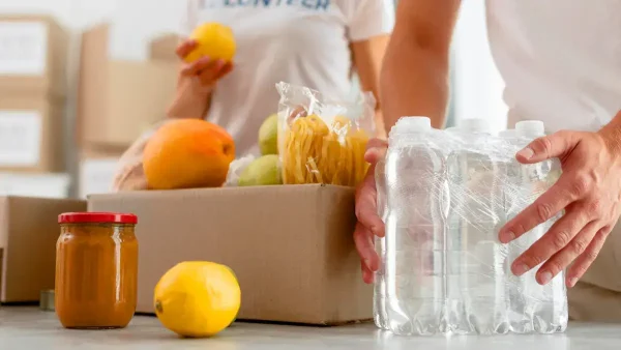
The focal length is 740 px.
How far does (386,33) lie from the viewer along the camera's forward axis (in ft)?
5.76

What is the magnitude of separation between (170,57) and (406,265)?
7.36 feet

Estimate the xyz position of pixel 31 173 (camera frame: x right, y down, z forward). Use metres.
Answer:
(-1.04, -0.01, 2.77)

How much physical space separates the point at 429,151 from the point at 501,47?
18.1 inches

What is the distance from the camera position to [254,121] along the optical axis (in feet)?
5.66

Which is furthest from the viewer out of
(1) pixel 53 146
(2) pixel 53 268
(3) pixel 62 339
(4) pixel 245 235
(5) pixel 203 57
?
(1) pixel 53 146

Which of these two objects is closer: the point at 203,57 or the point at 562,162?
the point at 562,162

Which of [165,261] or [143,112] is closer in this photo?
[165,261]

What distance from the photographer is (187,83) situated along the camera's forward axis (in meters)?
1.75

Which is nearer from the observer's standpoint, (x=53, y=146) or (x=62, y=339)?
(x=62, y=339)

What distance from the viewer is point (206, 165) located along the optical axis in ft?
3.56

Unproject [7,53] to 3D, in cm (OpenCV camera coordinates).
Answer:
(-112, -45, 276)

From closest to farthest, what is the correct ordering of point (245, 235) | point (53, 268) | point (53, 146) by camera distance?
point (245, 235) < point (53, 268) < point (53, 146)

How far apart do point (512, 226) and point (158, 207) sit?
1.67 ft

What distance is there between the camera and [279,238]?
97 centimetres

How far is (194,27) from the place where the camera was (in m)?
1.81

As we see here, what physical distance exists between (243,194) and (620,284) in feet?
2.00

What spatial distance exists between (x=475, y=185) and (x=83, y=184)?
2182mm

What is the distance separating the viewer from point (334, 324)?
96 centimetres

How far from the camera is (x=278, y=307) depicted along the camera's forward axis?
3.17 ft

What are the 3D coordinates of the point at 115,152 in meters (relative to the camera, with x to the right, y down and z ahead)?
(-0.76, -0.09, 2.89)

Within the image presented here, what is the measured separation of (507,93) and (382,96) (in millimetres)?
214

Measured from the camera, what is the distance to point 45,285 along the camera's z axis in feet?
4.33
